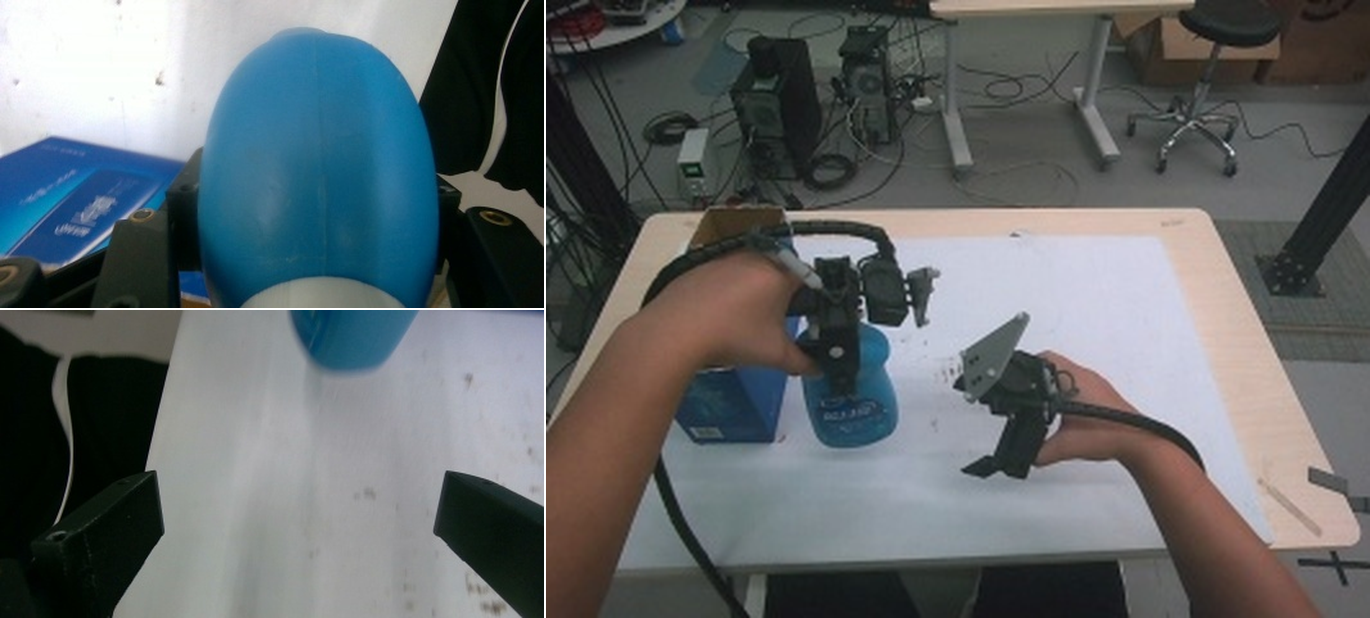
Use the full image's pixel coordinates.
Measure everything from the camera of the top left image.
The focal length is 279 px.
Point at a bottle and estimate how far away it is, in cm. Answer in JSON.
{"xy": [317, 173], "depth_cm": 6.2}
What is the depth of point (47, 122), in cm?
30.8
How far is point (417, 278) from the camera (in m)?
0.063
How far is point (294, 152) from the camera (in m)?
0.064
